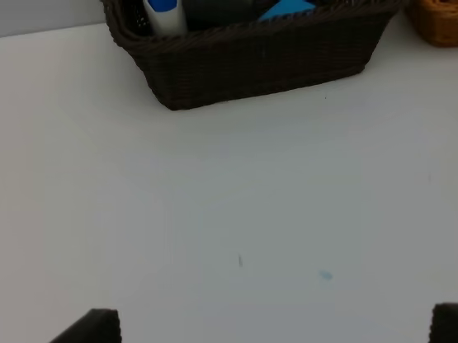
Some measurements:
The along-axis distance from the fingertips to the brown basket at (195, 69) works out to 38.1 centimetres.
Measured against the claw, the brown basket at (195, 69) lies left.
